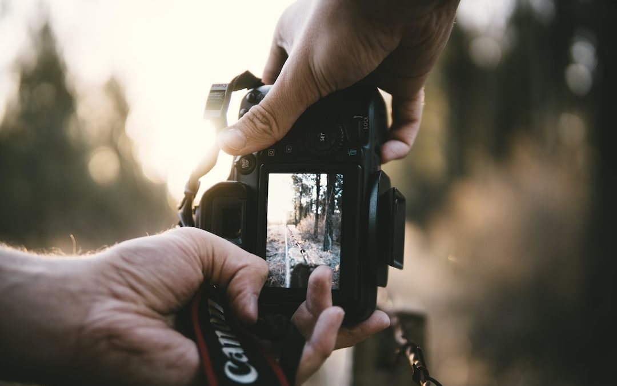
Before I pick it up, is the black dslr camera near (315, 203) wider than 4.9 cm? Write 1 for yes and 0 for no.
1
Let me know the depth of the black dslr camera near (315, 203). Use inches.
11.1 in.
